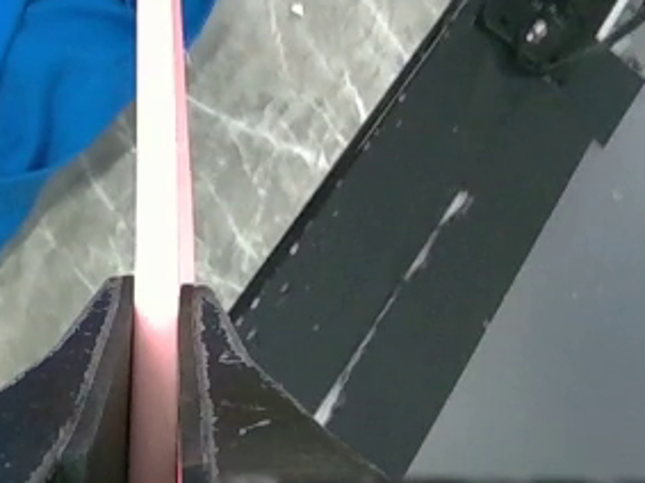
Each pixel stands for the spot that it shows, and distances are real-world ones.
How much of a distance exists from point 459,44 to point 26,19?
0.896 ft

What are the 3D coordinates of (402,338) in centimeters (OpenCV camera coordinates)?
(4.2, 5.2, 50.0)

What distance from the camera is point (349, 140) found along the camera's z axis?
0.528 meters

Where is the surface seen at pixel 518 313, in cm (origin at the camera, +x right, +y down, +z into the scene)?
(11.0, 4.0, 53.2)

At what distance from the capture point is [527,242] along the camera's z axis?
0.545m

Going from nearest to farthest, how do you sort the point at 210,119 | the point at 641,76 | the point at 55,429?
the point at 55,429 < the point at 210,119 < the point at 641,76

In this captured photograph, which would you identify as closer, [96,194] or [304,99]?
[96,194]

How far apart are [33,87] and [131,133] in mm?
77

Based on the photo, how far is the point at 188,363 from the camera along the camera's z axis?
0.106 metres

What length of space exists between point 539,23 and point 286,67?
0.168 m

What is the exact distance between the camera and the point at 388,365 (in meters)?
0.493

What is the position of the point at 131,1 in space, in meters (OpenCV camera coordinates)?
(-0.101, -0.127, 0.456)

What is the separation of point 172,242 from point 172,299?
0.037ft

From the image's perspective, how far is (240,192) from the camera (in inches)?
19.50

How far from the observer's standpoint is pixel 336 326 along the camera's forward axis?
490 mm

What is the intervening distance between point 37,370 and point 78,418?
0.049 feet

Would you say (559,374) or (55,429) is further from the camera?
(559,374)

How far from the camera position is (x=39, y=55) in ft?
1.371

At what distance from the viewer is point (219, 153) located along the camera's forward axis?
1.632 feet

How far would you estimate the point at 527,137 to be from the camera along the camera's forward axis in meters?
0.565

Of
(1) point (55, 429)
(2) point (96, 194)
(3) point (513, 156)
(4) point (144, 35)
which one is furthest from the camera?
(3) point (513, 156)

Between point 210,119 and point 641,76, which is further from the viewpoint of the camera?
point 641,76

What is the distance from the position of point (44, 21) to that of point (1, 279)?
0.132 metres
